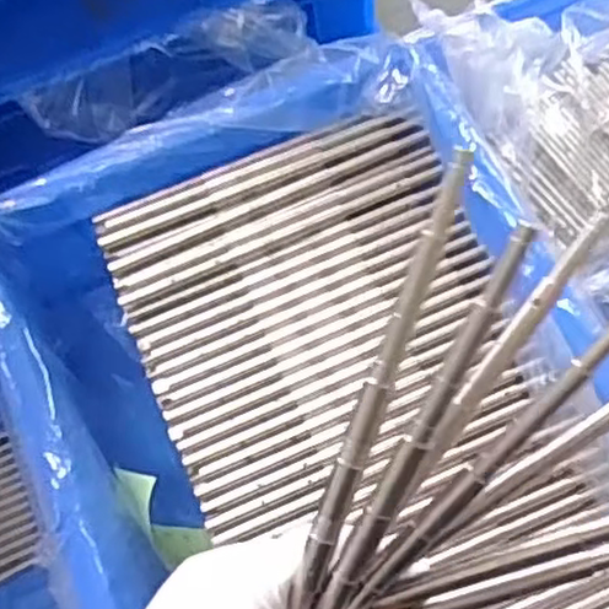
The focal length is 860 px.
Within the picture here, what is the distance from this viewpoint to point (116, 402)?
55.9cm

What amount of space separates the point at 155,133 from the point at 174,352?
0.441 feet

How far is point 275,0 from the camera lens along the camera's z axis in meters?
0.719

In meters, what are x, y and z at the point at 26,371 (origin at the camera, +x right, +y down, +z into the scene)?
(-0.151, 0.038, 0.482)

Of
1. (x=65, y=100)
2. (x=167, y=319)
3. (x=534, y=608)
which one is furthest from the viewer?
(x=65, y=100)

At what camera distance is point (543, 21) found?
2.637 feet

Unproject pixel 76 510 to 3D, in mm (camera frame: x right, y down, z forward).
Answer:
(-116, 105, 440)

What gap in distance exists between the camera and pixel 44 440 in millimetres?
456

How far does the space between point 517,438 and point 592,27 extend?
25.41 inches

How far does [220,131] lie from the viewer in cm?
53.8

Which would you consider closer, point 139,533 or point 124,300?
point 139,533

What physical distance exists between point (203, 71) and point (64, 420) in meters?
0.368

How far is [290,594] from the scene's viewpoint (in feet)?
0.870

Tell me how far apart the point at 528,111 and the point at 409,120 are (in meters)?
0.231

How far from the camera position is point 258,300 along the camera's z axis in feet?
1.712

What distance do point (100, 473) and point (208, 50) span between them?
0.391 meters

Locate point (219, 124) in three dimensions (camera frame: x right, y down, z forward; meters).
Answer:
(-0.050, -0.107, 0.537)

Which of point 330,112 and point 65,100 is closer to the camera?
point 330,112

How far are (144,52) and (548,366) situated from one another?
42.8 cm

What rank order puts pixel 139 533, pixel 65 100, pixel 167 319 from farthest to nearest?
pixel 65 100, pixel 167 319, pixel 139 533

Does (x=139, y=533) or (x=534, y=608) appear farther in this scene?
(x=139, y=533)

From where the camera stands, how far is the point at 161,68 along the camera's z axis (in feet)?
2.374

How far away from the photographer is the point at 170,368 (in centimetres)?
51.1
